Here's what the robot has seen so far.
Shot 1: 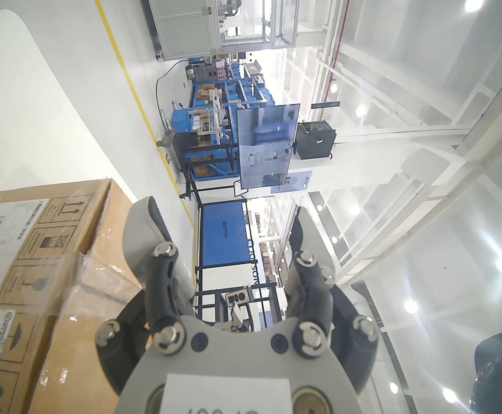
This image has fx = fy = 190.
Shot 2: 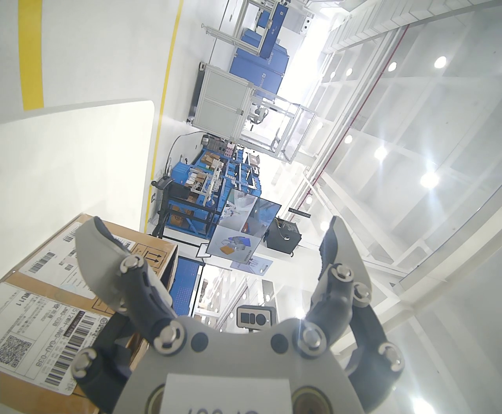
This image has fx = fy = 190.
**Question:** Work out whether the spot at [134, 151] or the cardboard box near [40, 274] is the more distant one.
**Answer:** Looking at the spot at [134, 151] and the cardboard box near [40, 274], the one further back is the spot at [134, 151].

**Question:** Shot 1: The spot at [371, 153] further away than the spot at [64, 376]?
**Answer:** yep

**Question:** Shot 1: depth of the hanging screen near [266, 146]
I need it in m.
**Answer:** The camera is separated from the hanging screen near [266, 146] by 2.67 meters.

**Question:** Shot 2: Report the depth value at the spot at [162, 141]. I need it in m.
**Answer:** Relative to the camera, the spot at [162, 141] sits at a depth of 2.36 meters.

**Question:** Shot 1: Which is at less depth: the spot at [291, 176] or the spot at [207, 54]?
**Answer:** The spot at [291, 176] and the spot at [207, 54] differ in depth, and the closer of them is the spot at [207, 54].

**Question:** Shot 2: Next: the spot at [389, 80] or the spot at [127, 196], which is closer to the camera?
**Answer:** Looking at the spot at [389, 80] and the spot at [127, 196], what sits nearer the lens is the spot at [127, 196].

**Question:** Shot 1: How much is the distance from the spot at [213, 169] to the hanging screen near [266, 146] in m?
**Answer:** In the real scene, the spot at [213, 169] and the hanging screen near [266, 146] are separated by 1.25 meters, point to point.

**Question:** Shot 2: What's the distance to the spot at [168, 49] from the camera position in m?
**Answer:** The spot at [168, 49] appears at a camera distance of 1.63 meters.

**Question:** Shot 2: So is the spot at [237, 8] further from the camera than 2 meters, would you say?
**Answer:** yep

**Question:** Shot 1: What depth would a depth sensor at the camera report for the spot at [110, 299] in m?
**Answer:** The distance from the camera to the spot at [110, 299] is 0.18 meters.

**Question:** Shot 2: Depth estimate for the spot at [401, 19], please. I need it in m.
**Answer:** Seen from the camera, the spot at [401, 19] lies at a depth of 4.96 meters.

